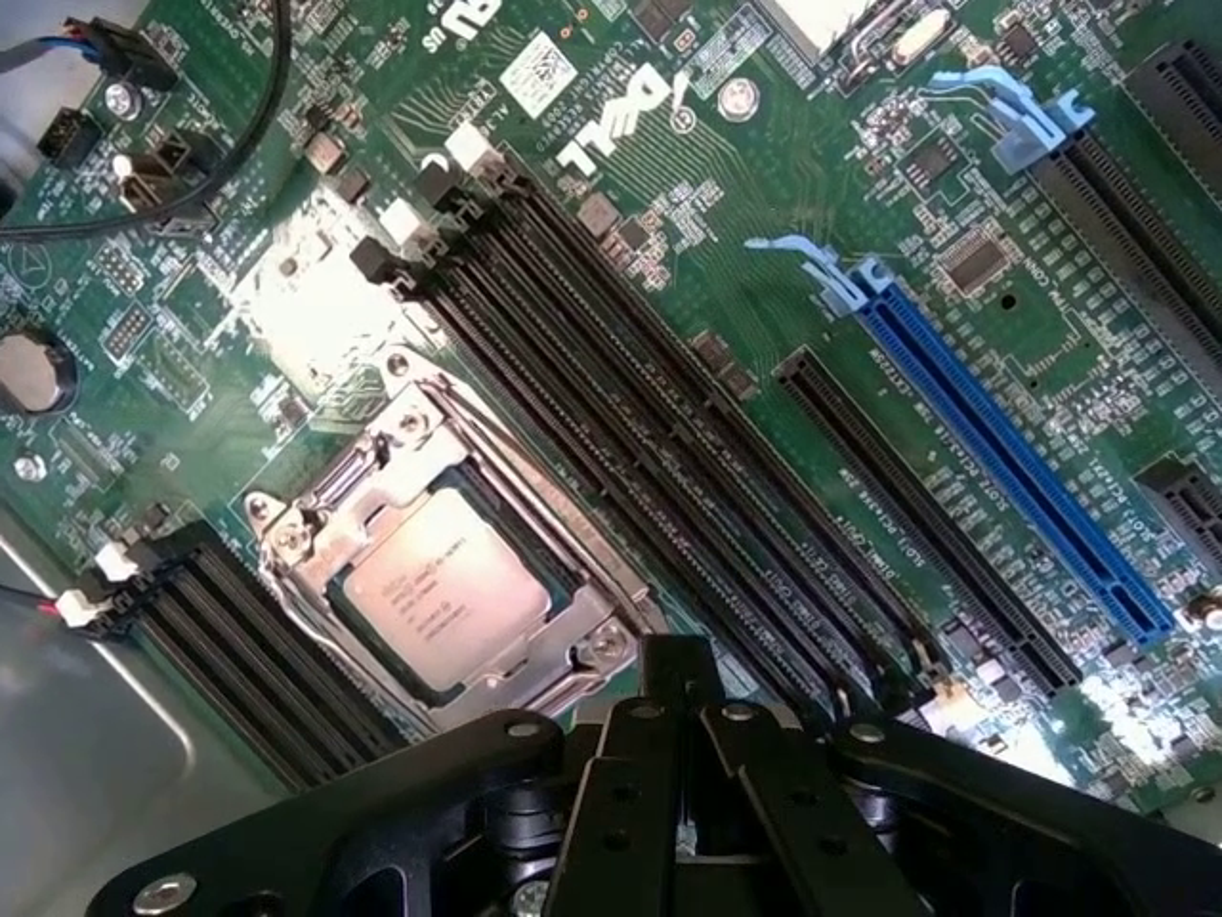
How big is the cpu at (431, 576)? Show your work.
Actual span ≈ 3.8 cm
Edge pixels: (394, 534), (498, 651)
Apparent span = √((498 − 394)² + (651 − 534)²) = 157 px
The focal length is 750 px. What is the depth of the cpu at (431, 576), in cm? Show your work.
Depth = focal length × actual span / apparent span = 750 × 3.8 / 157 = 18.2 cm
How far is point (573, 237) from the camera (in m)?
0.157
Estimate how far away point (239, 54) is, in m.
0.166
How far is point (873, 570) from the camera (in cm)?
16.4
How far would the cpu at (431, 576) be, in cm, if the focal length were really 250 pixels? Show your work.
Depth = focal length × actual span / apparent span = 250 × 3.8 / 157 = 6.1 cm
